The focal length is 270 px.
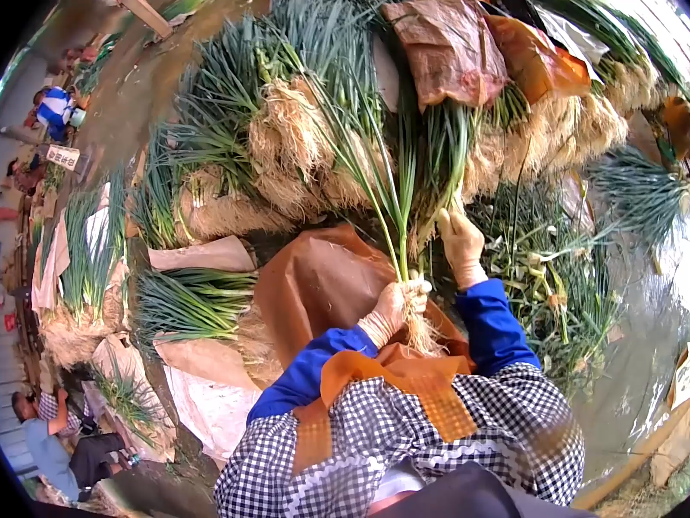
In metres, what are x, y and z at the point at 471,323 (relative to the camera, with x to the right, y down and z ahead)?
(0.225, 0.115, 0.426)

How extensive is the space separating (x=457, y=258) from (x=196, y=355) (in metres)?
0.97

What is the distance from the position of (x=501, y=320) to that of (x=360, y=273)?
0.28m

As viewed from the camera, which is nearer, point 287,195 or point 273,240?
point 287,195

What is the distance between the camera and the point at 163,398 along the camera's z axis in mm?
1064

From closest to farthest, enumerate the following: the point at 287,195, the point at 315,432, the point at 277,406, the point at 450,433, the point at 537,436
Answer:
the point at 537,436 → the point at 450,433 → the point at 315,432 → the point at 277,406 → the point at 287,195

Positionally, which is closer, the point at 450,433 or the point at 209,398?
the point at 450,433

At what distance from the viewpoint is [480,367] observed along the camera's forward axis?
1.323 ft

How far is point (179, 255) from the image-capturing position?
0.84 metres

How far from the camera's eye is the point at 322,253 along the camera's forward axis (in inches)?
20.62

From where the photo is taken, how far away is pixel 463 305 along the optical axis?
0.43 metres

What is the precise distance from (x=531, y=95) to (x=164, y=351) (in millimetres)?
1561

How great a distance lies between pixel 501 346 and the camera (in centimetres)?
37.5

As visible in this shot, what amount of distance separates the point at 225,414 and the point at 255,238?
2.611 feet

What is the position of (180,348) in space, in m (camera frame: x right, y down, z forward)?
(-0.666, 0.353, 0.871)

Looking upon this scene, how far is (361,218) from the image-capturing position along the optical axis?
85.9cm

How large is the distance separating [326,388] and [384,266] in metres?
0.32

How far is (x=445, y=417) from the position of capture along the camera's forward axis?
23.1cm

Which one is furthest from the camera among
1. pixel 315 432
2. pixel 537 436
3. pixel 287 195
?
pixel 287 195

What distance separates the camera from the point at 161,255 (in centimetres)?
86.6

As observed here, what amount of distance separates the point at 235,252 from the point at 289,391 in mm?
618

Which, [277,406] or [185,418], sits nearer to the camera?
[277,406]

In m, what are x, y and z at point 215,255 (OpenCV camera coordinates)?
(-0.462, -0.013, 0.859)
